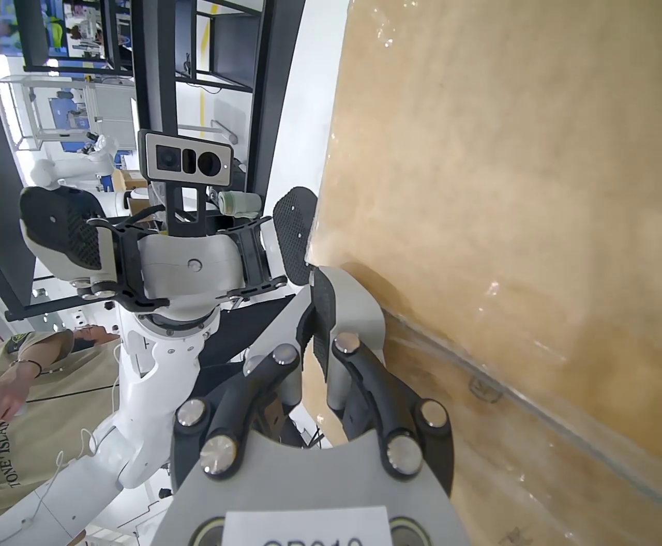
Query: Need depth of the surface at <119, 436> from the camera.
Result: About 34.0 cm.
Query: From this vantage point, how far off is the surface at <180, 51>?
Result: About 104.8 cm.
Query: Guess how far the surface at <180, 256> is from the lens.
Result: About 15.1 cm.
